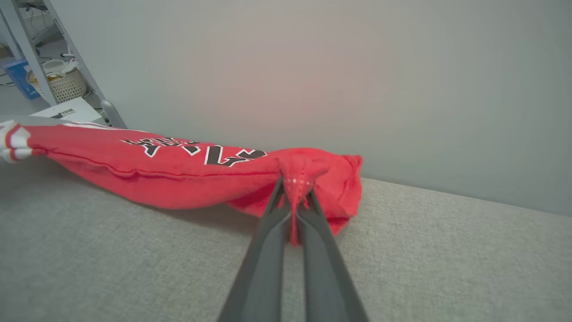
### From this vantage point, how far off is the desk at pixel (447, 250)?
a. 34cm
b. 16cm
b. 16cm

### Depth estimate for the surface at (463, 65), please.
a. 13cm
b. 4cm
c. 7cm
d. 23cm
d. 23cm

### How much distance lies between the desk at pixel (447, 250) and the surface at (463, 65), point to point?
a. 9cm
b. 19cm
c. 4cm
b. 19cm

